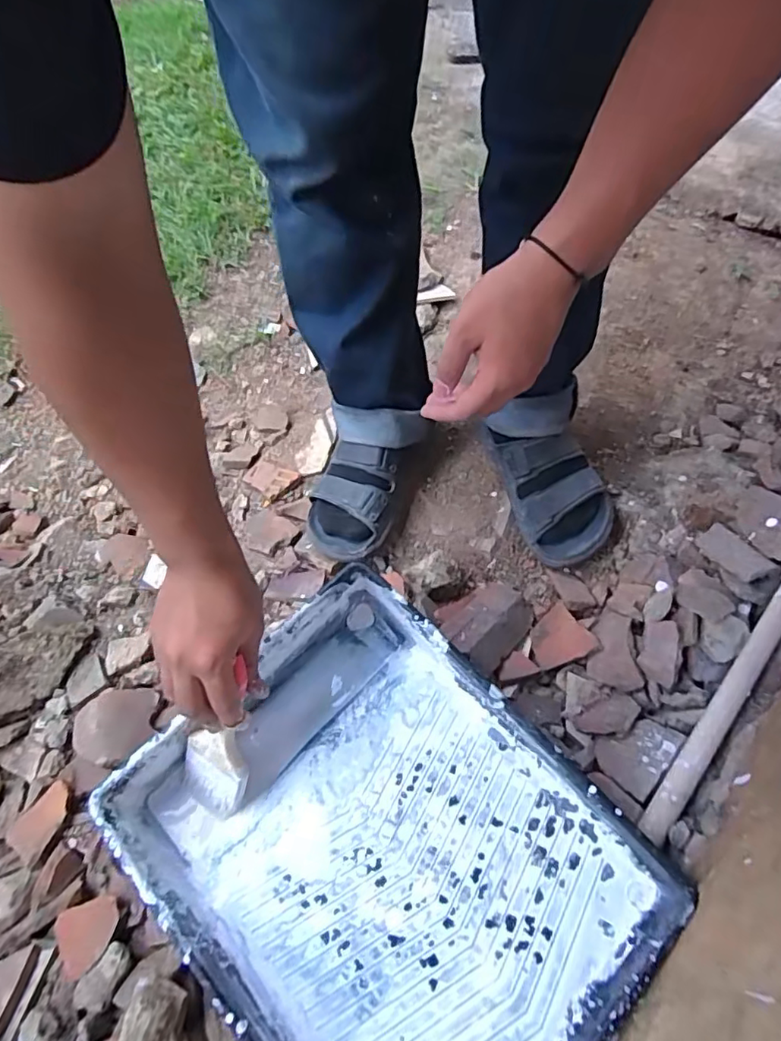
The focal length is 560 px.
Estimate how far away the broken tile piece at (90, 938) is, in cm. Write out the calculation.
Opposite edges: (78, 905), (78, 980)
True span ≈ 5.6 cm
Span in the image = 980 - 905 = 75 px
Distance from the camera = focal length × true span / span in the image = 560 × 5.6 / 75 = 41.8 cm
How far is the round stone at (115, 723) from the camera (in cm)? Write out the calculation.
Opposite edges: (72, 730), (154, 730)
True span ≈ 7.6 cm
Span in the image = 154 - 72 = 82 px
Distance from the camera = focal length × true span / span in the image = 560 × 7.6 / 82 = 51.9 cm
